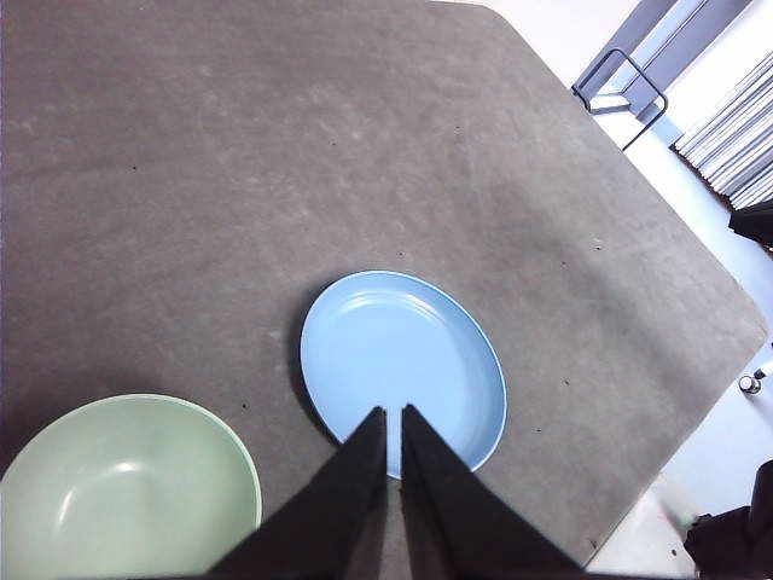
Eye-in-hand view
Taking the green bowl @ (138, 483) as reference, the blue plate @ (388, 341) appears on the right side in the photo.
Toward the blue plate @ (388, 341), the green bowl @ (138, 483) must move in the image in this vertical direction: up.
